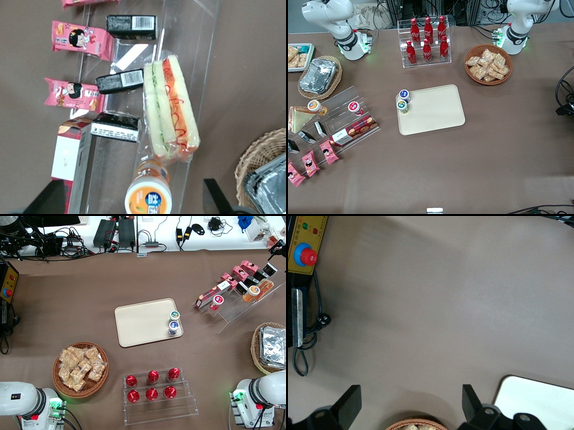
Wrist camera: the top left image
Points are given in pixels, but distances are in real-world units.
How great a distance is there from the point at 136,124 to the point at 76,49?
7.23 inches

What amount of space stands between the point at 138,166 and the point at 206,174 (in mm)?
208

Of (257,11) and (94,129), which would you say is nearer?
(94,129)

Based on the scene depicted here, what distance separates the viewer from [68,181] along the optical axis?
41.0 cm

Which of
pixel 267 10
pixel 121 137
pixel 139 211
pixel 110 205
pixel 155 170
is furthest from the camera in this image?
pixel 110 205

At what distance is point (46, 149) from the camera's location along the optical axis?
0.531m

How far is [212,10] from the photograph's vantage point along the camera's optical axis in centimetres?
45.7

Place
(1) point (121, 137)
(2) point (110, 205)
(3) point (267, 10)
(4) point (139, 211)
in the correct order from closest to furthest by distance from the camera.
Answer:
(4) point (139, 211)
(1) point (121, 137)
(3) point (267, 10)
(2) point (110, 205)

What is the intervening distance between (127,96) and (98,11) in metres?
0.187

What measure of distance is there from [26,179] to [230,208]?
54.3cm

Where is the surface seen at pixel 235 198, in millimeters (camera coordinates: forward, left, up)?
(494, -194, -192)

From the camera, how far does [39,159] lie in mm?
535

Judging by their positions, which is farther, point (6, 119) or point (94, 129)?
point (6, 119)

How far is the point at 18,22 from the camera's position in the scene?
512mm

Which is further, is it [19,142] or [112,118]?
[19,142]

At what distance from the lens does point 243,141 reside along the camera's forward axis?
48.1 centimetres

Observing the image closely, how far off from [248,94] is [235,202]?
0.751 ft

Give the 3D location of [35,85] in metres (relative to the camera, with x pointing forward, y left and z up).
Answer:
(0.521, 0.233, 0.047)

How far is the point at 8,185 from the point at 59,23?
0.385 metres

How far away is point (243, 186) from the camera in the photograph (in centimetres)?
43.4

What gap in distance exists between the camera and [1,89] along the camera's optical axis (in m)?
0.530

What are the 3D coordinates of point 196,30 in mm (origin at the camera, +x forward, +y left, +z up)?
(469, -108, 155)

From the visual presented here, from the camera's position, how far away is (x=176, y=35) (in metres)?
0.474
